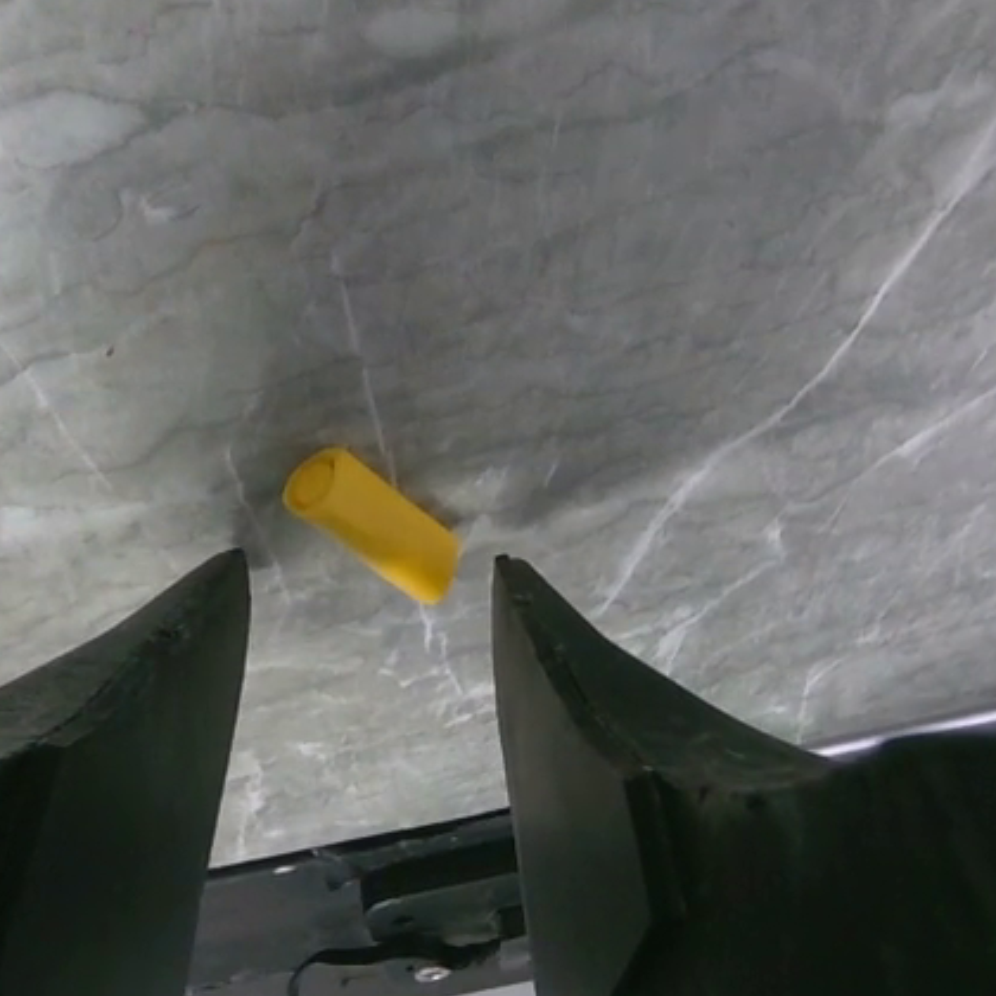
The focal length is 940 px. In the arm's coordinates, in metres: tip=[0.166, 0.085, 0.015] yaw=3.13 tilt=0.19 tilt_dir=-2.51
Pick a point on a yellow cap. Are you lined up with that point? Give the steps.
Yellow cap: pixel (371, 520)
Where the gripper would land: (365, 577)
Offset right in the picture ≈ 0.002 m
Offset up in the picture ≈ 0.012 m
Picture right, in the arm's axes = (cos(yaw), sin(yaw)) = (cos(3.13), sin(3.13)) = (-1.000, 0.012)
Picture up, in the arm's axes = (-sin(yaw), cos(yaw)) = (-0.012, -1.000)
Move = offset right · picture right + offset up · picture up = 0.002 · (-1.000, 0.012) + 0.012 · (-0.012, -1.000) = (-0.002, -0.012) m
New position = tip + move = (0.166, 0.085) + (-0.002, -0.012) = (0.164, 0.073) m
Length of the move = √((-0.002)² + (-0.012)²) = 0.012 m
Lined up (within 0.02 m)? 0.012 < 0.02, so yes
